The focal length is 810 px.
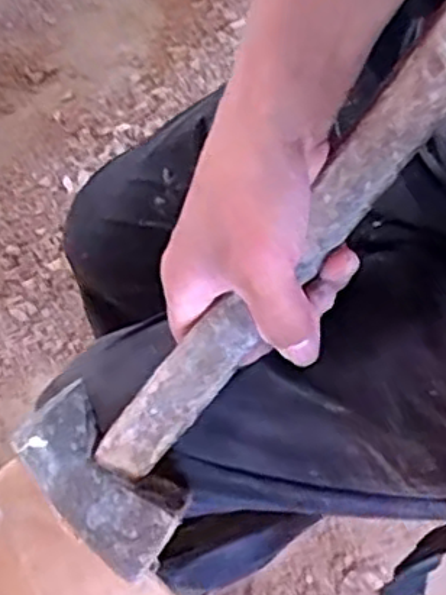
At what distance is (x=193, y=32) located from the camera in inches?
56.51

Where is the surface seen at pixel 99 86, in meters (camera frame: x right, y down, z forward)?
(-0.218, -0.372, 1.374)

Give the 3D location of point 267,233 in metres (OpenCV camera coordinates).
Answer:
(0.019, -0.029, 0.353)

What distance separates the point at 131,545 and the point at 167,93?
3.482 ft

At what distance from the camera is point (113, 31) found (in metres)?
1.458

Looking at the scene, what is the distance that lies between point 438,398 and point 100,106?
1.089 meters

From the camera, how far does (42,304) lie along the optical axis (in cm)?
111.0

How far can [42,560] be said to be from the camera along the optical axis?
17.99 inches

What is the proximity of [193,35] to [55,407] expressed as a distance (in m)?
1.144

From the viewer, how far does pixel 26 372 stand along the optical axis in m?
1.078

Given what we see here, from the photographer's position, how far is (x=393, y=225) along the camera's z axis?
0.442m

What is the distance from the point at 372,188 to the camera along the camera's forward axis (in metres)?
0.385

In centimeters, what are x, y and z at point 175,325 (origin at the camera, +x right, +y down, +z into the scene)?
(-2.4, 1.3, 41.0)

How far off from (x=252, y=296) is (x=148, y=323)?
124mm

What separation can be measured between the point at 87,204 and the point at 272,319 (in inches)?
11.28

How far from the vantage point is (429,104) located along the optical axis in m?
0.380

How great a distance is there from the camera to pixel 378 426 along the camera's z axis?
0.386m

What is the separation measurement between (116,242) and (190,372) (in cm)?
22.1
